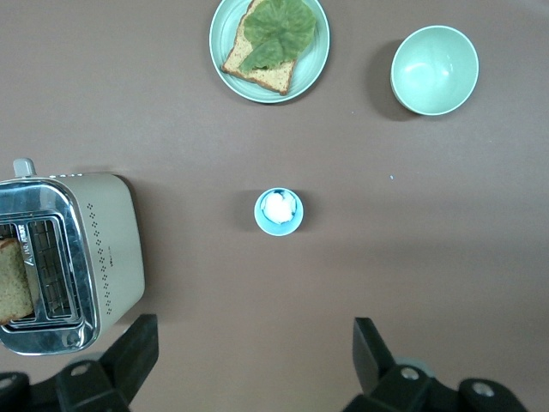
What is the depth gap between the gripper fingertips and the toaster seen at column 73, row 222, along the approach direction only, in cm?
In the pointing direction, the distance still to close between the jaws and the toaster seen at column 73, row 222 is 28.5 cm.

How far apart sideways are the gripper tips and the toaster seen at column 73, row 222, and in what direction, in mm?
The lateral offset of the toaster seen at column 73, row 222 from the gripper fingertips is 266 mm to the left.

